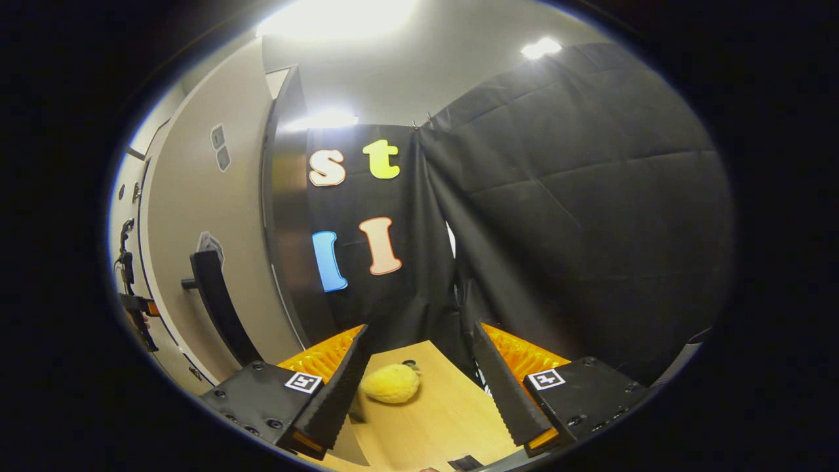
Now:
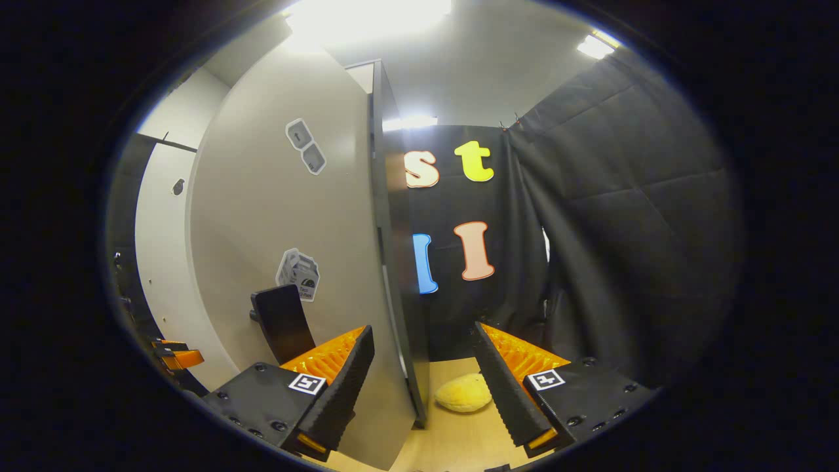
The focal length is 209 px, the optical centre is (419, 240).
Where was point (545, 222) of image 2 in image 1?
[448, 215]
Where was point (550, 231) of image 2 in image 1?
[454, 223]
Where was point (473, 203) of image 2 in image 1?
[378, 200]
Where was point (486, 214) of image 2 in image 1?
[390, 210]
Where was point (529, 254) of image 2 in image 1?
[435, 247]
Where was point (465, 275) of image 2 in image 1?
[373, 270]
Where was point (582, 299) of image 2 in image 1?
[490, 285]
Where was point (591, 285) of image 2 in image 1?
[497, 272]
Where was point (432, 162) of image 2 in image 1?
[340, 161]
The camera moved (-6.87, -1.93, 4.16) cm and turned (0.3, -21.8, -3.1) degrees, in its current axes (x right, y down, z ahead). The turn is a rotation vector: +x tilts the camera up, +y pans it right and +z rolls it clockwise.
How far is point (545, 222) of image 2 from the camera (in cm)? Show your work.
In image 1: (448, 215)
Lens distortion: too large to triangulate
Depth by eye ≈ 83.7 cm
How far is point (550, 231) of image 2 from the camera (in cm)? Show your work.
In image 1: (454, 223)
Lens distortion: too large to triangulate
Depth by eye ≈ 80.2 cm
